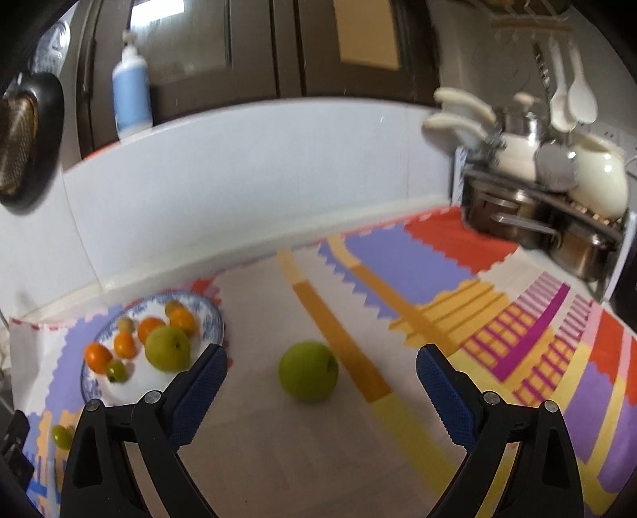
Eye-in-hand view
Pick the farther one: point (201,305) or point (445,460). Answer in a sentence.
I'd go with point (201,305).
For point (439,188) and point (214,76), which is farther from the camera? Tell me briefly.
point (439,188)
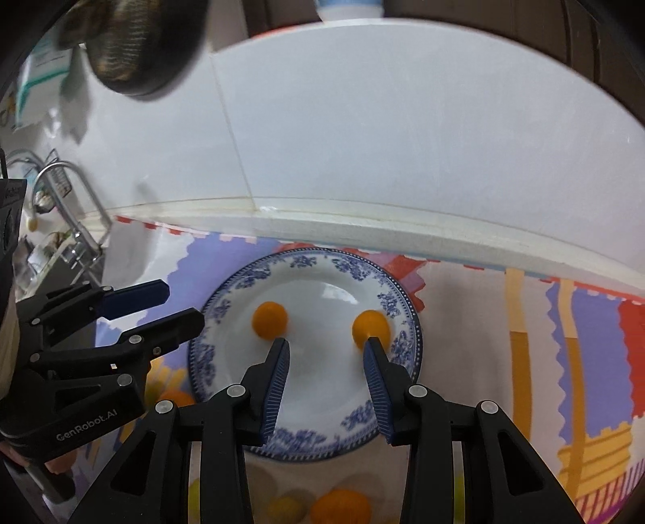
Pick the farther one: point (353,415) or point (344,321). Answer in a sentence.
I'd go with point (344,321).
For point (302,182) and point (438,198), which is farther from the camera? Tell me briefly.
point (302,182)
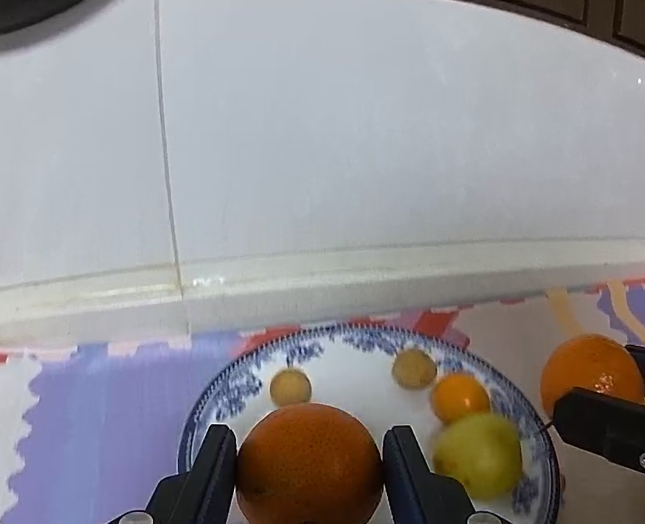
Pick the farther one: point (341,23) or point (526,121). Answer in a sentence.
I'd go with point (526,121).
